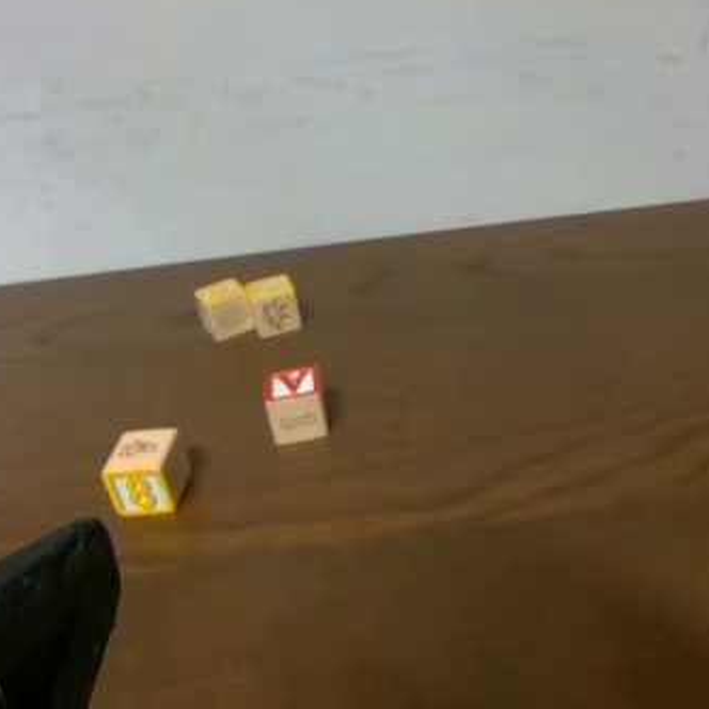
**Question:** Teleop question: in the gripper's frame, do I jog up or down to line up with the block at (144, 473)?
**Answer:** down

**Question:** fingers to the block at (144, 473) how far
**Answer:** 11.1 in

